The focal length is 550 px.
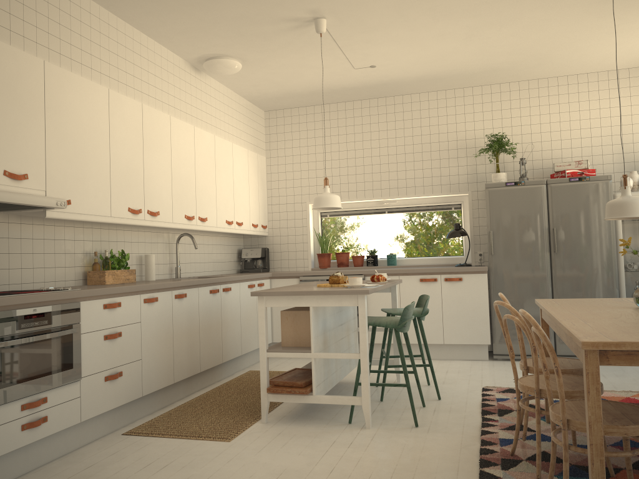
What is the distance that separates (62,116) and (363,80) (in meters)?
3.19

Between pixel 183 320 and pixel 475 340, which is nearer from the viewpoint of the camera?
pixel 183 320

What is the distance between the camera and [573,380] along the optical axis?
2735 mm

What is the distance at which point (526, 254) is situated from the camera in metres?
5.38

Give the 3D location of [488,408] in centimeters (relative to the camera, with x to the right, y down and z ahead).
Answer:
(114, 117, 373)

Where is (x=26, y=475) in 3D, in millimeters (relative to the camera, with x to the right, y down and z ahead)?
(-1512, 1240, 2856)

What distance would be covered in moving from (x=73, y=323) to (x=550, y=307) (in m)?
2.66

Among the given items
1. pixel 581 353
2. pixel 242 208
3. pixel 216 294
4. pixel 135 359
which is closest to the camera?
pixel 581 353

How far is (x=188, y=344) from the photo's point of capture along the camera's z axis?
4.37 meters

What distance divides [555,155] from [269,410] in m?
3.99

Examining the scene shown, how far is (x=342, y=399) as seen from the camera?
349 cm

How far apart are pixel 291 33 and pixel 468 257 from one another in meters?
3.17

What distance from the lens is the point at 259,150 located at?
21.6 ft

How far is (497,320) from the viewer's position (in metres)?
5.45

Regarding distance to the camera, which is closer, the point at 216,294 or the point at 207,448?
the point at 207,448

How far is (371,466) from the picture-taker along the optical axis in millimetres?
2810

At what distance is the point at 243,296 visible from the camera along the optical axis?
5.41 metres

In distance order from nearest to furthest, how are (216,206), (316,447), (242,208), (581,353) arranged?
(581,353) → (316,447) → (216,206) → (242,208)

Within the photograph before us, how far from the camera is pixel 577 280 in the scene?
5.24 metres

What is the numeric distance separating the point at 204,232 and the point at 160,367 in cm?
213

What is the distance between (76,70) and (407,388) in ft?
9.75

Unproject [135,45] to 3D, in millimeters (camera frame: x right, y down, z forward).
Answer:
(-1423, -1468, 4270)

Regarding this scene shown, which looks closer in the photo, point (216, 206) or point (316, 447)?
point (316, 447)
